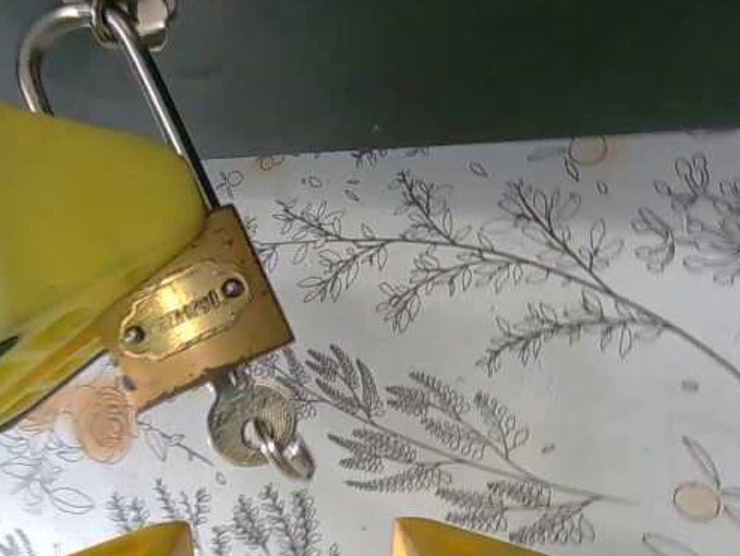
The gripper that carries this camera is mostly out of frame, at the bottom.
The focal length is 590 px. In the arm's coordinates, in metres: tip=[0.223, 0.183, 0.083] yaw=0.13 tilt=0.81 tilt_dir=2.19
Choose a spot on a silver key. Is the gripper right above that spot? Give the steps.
Silver key: at (246, 400)
Where the gripper would land: (410, 519)
Error right in the picture ~ -0.008 m
Error up in the picture ~ 0.024 m
Picture right, in the arm's axes = (cos(yaw), sin(yaw)) = (cos(0.13), sin(0.13)) = (0.992, 0.130)
Picture up, in the arm's axes = (-sin(yaw), cos(yaw)) = (-0.130, 0.992)
Move = error right * picture right + error up * picture up = -0.008 * (0.992, 0.130) + 0.024 * (-0.130, 0.992) = (-0.011, 0.023) m
Target = tip + move = (0.223, 0.183) + (-0.011, 0.023) = (0.212, 0.206) m
Length of the move = sqrt((-0.011)**2 + 0.023**2) = 0.025 m
Lined up (within 0.02 m)? 0.025 >= 0.02, so no
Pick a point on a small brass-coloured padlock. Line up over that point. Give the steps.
Small brass-coloured padlock: at (207, 315)
Where the gripper would land: (410, 519)
Error right in the picture ~ -0.008 m
Error up in the picture ~ 0.036 m
Picture right, in the arm's axes = (cos(yaw), sin(yaw)) = (cos(0.13), sin(0.13)) = (0.992, 0.130)
Picture up, in the arm's axes = (-sin(yaw), cos(yaw)) = (-0.130, 0.992)
Move = error right * picture right + error up * picture up = -0.008 * (0.992, 0.130) + 0.036 * (-0.130, 0.992) = (-0.013, 0.035) m
Target = tip + move = (0.223, 0.183) + (-0.013, 0.035) = (0.210, 0.218) m
Length of the move = sqrt((-0.013)**2 + 0.035**2) = 0.037 m
Lined up before moving (within 0.02 m)? 0.037 >= 0.02, so no
